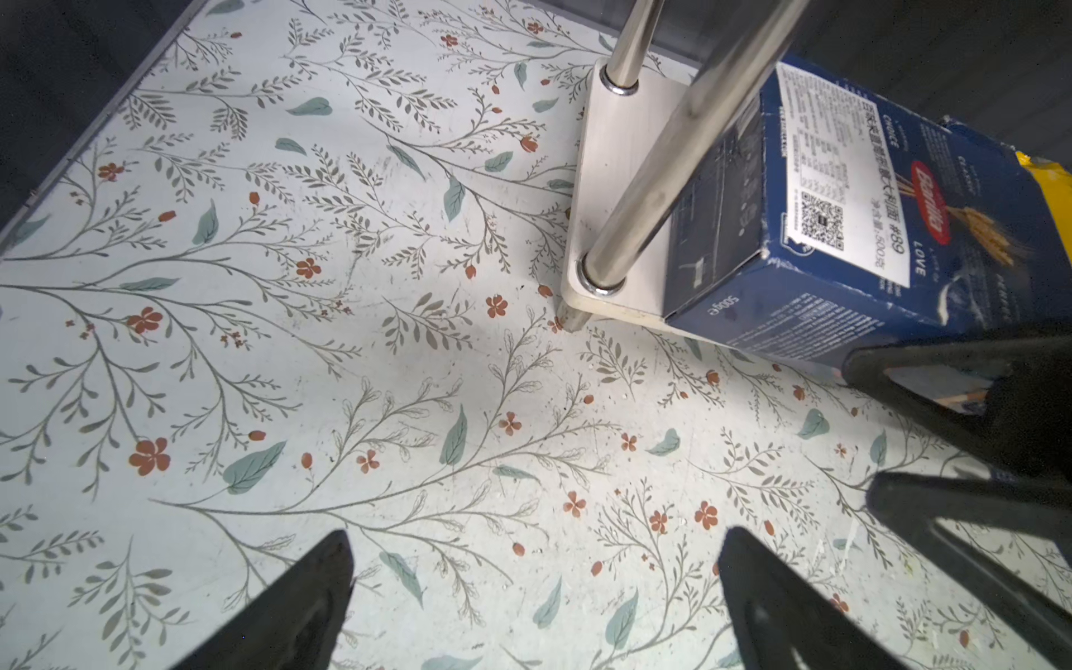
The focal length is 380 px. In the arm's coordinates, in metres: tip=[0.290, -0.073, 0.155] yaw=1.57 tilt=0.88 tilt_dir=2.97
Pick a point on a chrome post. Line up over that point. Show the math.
Chrome post: pixel (668, 173)
Going straight down, the gripper lands at: (484, 526)
Offset right in the image ≈ 0.052 m
Offset up in the image ≈ 0.118 m
Image right, in the arm's axes = (cos(yaw), sin(yaw)) = (cos(1.57), sin(1.57)) = (0.001, 1.000)
Image up, in the arm's axes = (-sin(yaw), cos(yaw)) = (-1.000, 0.001)
Move = offset right × image right + offset up × image up = 0.052 × (0.001, 1.000) + 0.118 × (-1.000, 0.001) = (-0.118, 0.052) m
Target = tip + move = (0.290, -0.073) + (-0.118, 0.052) = (0.172, -0.021) m
Distance to move = √((-0.118)² + 0.052²) = 0.129 m
Lined up before moving (within 0.02 m)? 0.129 ≥ 0.02, so no
